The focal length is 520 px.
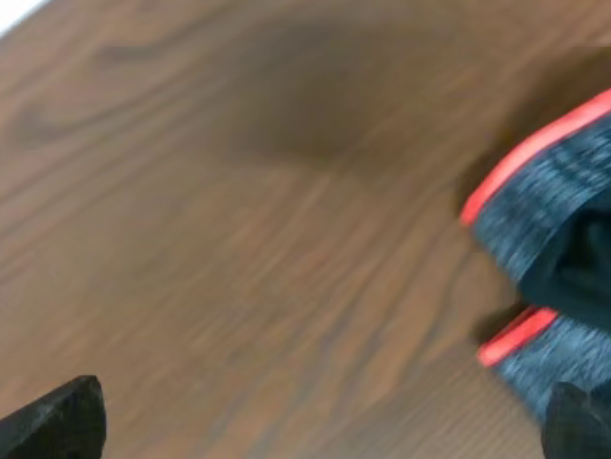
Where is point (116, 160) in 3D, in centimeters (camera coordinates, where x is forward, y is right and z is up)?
(33.2, -11.8, 4.3)

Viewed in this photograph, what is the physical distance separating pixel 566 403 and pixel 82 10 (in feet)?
1.254

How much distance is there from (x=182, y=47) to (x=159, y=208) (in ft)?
0.354

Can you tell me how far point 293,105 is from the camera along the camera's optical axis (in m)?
0.319

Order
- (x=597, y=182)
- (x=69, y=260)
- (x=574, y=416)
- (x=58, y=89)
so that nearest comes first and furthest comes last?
(x=574, y=416) < (x=597, y=182) < (x=69, y=260) < (x=58, y=89)

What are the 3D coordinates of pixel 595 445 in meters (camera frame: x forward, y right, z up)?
(0.080, 0.046, -0.034)

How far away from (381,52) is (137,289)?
204mm

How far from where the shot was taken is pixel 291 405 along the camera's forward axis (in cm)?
28.0

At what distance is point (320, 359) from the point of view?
28.3 cm

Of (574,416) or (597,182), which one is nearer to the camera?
(574,416)

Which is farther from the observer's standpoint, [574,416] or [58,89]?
[58,89]

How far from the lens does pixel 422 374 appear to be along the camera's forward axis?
0.890 feet

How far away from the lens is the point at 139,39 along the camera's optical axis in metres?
0.349

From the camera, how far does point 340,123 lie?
311 millimetres

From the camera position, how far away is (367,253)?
291 millimetres

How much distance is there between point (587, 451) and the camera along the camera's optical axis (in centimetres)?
8.2

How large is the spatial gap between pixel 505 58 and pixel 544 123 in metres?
0.045

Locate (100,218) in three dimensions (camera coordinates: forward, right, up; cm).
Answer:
(32.5, -12.6, 0.7)

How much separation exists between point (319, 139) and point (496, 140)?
10.2cm

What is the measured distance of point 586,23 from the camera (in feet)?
0.973

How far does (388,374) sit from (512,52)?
0.649 ft

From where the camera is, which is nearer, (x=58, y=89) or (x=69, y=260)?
(x=69, y=260)

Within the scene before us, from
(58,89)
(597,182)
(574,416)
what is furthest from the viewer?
(58,89)
